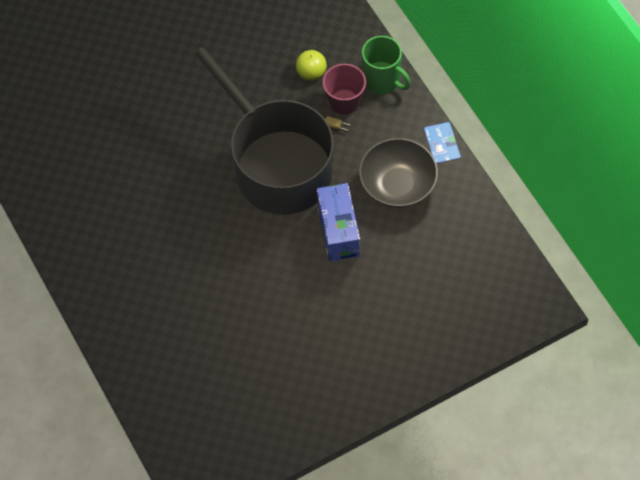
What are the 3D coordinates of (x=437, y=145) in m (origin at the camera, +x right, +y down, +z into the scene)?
(0.239, -0.192, 3.662)

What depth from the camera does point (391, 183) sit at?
3619 millimetres

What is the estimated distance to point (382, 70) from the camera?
364.2cm

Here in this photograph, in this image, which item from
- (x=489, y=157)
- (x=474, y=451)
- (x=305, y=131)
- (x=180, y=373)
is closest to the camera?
(x=180, y=373)

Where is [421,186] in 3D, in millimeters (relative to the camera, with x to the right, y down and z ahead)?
(203, -107, 3610)

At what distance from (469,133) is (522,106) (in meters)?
0.32

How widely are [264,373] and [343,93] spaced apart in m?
0.64

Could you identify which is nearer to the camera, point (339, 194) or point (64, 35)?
point (339, 194)

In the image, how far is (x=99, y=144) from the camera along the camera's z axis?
367.6 centimetres

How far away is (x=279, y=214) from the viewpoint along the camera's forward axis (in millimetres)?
3594

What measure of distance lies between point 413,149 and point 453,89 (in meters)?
0.99

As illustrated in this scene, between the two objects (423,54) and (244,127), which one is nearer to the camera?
(244,127)

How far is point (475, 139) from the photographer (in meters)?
4.51

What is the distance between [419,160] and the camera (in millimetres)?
3626

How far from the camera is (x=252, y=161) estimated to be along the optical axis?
3647 millimetres

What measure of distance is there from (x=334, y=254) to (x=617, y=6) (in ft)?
2.42

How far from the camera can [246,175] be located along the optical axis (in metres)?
3.50
